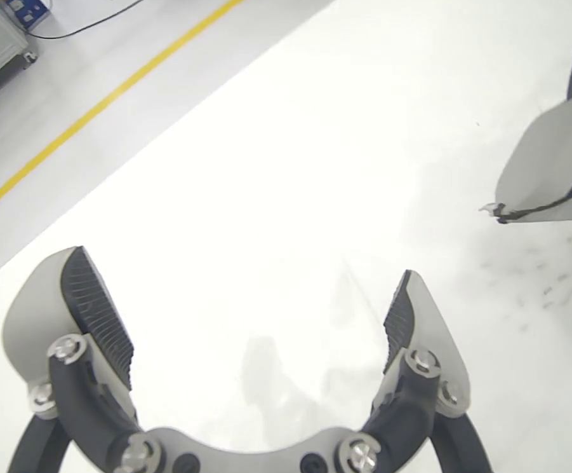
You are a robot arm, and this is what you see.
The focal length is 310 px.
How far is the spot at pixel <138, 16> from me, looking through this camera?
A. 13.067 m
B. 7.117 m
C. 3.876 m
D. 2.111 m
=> D
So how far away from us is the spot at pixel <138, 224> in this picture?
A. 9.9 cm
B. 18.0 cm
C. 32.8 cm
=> C
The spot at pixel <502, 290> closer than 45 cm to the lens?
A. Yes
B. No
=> A
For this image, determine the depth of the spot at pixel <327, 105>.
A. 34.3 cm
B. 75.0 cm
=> A
